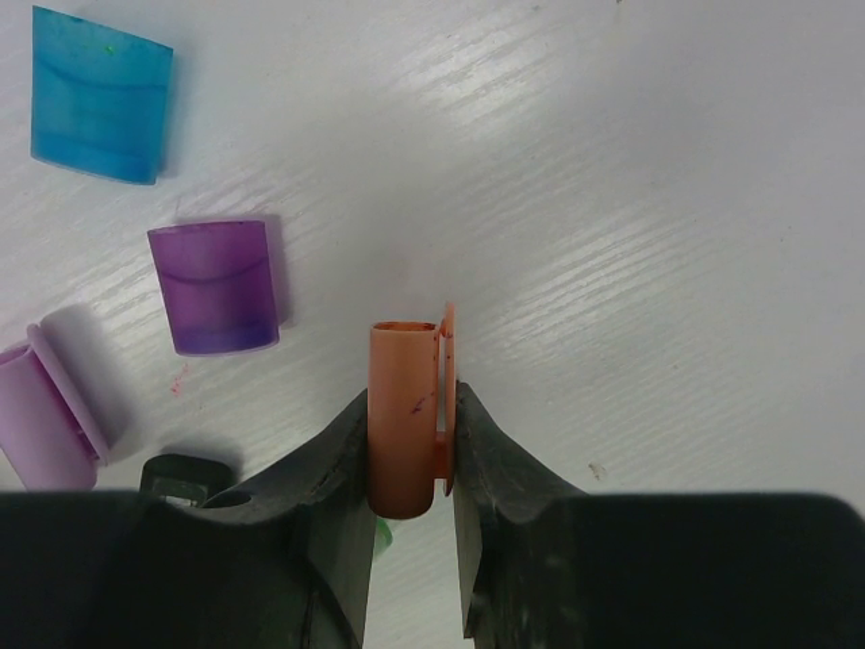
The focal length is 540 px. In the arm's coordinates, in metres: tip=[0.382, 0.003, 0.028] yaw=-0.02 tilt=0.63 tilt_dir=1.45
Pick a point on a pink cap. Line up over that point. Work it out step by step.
Pink cap: pixel (52, 442)
Going straight down, the gripper lands at: (416, 397)
Offset right in the image ~ -0.089 m
Offset up in the image ~ -0.002 m
Image right, in the arm's axes = (cos(yaw), sin(yaw)) = (cos(-0.02), sin(-0.02)) = (1.000, -0.020)
Image up, in the arm's axes = (-sin(yaw), cos(yaw)) = (0.020, 1.000)
Move = offset right * image right + offset up * image up = -0.089 * (1.000, -0.020) + (-0.002) * (0.020, 1.000) = (-0.089, 0.000) m
Target = tip + move = (0.382, 0.003) + (-0.089, 0.000) = (0.293, 0.003) m
Length of the move = sqrt((-0.089)**2 + 0.000**2) = 0.089 m
Lined up to begin with (within 0.02 m)? 0.089 >= 0.02, so no
